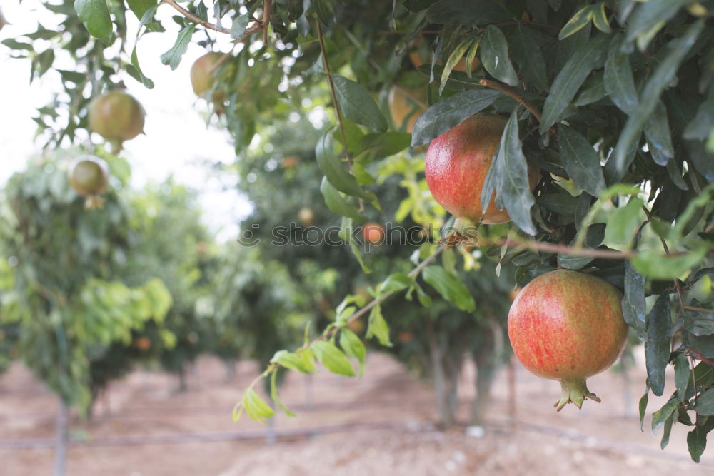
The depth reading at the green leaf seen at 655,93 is 16.2 in.
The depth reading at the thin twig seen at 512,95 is 21.8 in.
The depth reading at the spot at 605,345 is 22.4 in.
